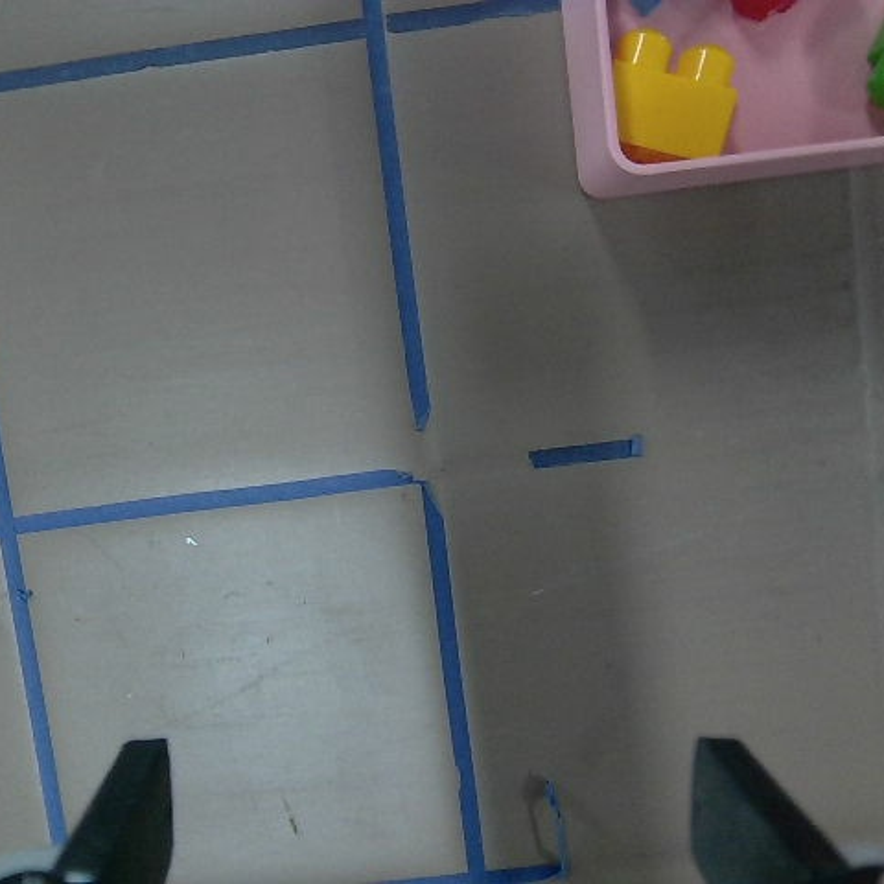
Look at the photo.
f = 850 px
Prompt: Depth estimate for the yellow block, please.
Options: 415 millimetres | 105 millimetres | 208 millimetres
Response: 415 millimetres

Prompt: If you want to line up with the yellow block, is it a left or a right move?
Options: left | right
Response: right

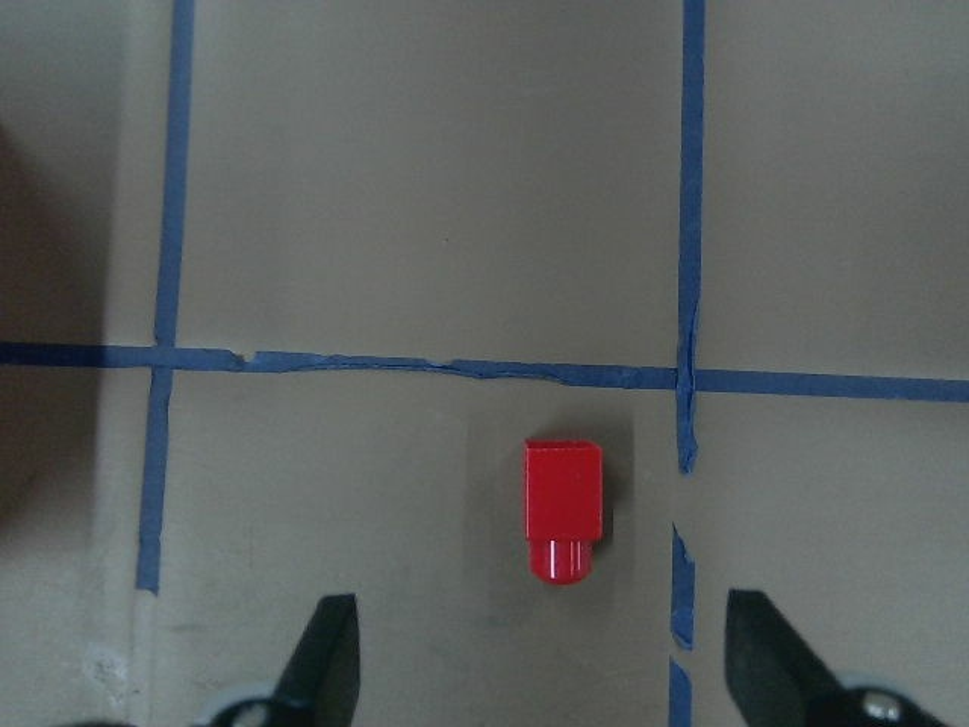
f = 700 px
Prompt: Depth estimate for the red block, please.
Options: 128 millimetres | 86 millimetres | 191 millimetres | 284 millimetres
Response: 284 millimetres

Prompt: If you want to line up with the red block, is it a left or a right move?
Options: left | right
Response: right

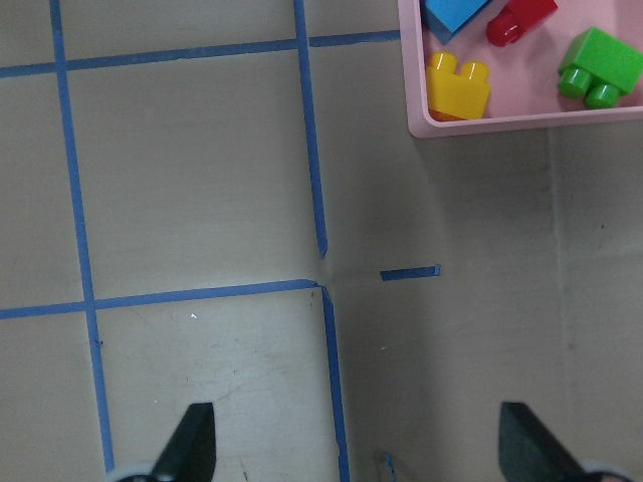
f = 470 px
Prompt: Depth estimate for the blue block at pixel column 445, row 17, please.
Options: 426 millimetres | 276 millimetres | 180 millimetres
Response: 426 millimetres

Prompt: If you want to line up with the yellow block at pixel column 458, row 95, is it a left or a right move?
Options: left | right
Response: right

